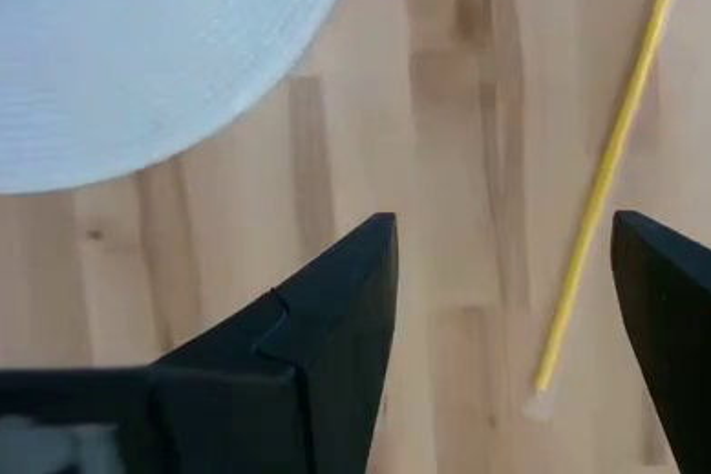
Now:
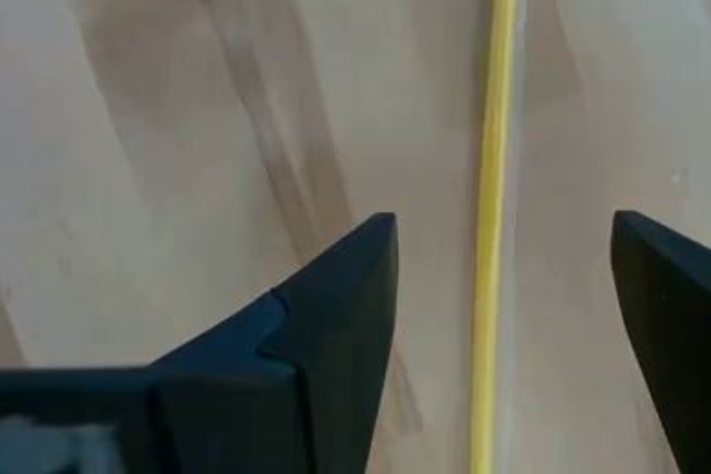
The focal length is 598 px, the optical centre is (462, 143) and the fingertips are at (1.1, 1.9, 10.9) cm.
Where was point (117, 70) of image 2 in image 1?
[424, 85]
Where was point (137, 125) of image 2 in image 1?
[425, 114]
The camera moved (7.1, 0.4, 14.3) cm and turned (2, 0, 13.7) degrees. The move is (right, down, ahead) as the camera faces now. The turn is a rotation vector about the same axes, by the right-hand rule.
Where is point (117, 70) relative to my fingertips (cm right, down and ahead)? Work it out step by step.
In image 1: (424, 85)
Lens distortion: small
Corrected for the turn = (424, 85) rotated by (-2, 0, -13.7) degrees = (414, 116)
Shift in x = 414 − 117 = 297 px
Pixels from centre = 414 − 462 = -48 px
Depth = (focal length × move right − pixels from centre × move ahead) / shift = (598 × 7.1 − (-48) × 14.3) / 297 = (4245.8 − (-686.4)) / 297 = 4932.2 / 297 = 16.6 cm
Right of the camera = (x − centre x) × depth / focal length = (117 − 462) × 16.6 / 598 = -9.6 cm
Down from the camera = (y − centre y) × depth / focal length = (70 − 143) × 16.6 / 598 = -2.0 cm
From the fingertips = (right, down, depth) − fingertips = (-9.6, -2.0, 16.6) − (1.1, 1.9, 10.9) = (-10.7, -3.9, 5.7) cm
Between the fingers? no
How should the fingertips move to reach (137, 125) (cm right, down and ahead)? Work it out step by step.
In image 1: (425, 114)
Lens distortion: small
Corrected for the turn = (425, 114) rotated by (-2, 0, -13.7) degrees = (422, 144)
Shift in x = 422 − 137 = 285 px
Pixels from centre = 422 − 462 = -40 px
Depth = (focal length × move right − pixels from centre × move ahead) / shift = (598 × 7.1 − (-40) × 14.3) / 285 = (4245.8 − (-572)) / 285 = 4817.8 / 285 = 16.9 cm
Right of the camera = (x − centre x) × depth / focal length = (137 − 462) × 16.9 / 598 = -9.2 cm
Down from the camera = (y − centre y) × depth / focal length = (125 − 143) × 16.9 / 598 = -0.5 cm
From the fingertips = (right, down, depth) − fingertips = (-9.2, -0.5, 16.9) − (1.1, 1.9, 10.9) = (-10.3, -2.4, 6.0) cm
Between the fingers? no
